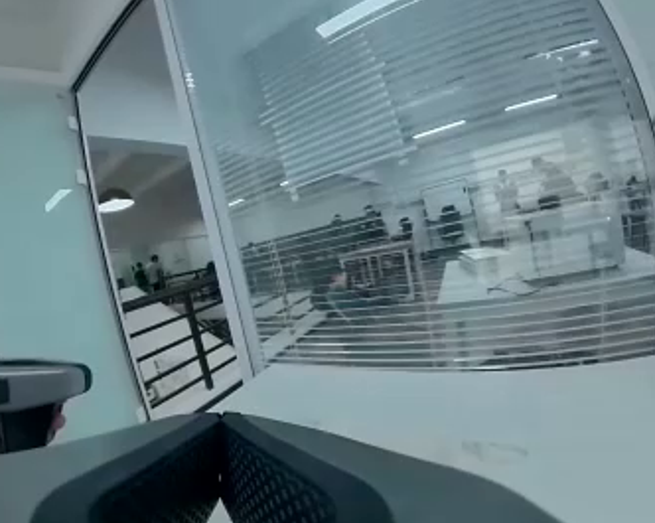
[INFO] the surface at [54, 127] z-depth: 1093 millimeters
[INFO] the surface at [314, 216] z-depth: 772 millimeters
[INFO] the surface at [125, 139] z-depth: 1554 millimeters
[INFO] the surface at [393, 121] z-depth: 651 millimeters
[INFO] the surface at [182, 115] z-depth: 838 millimeters
